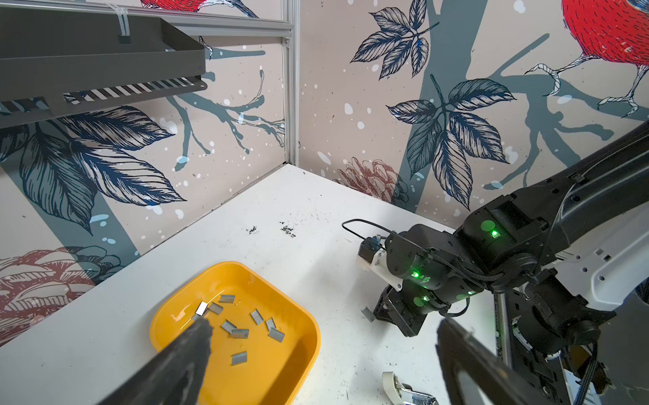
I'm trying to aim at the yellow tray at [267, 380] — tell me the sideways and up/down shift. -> 83 millimetres left, 304 millimetres down
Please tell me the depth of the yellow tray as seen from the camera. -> About 350 millimetres
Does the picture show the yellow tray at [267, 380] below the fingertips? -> Yes
